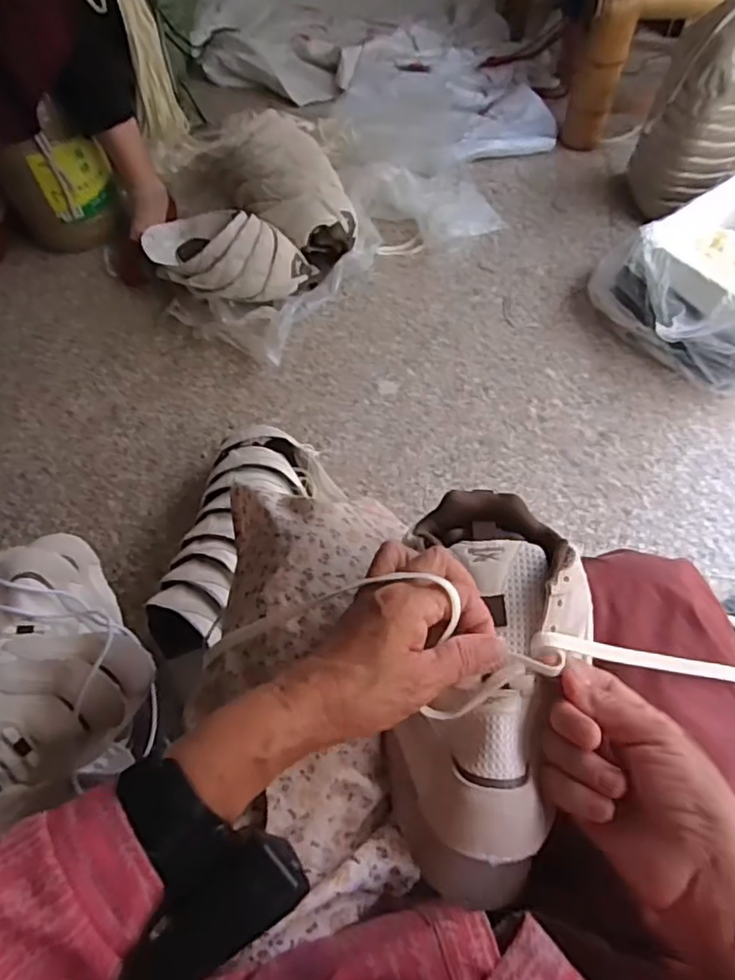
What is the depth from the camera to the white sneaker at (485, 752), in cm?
38.8
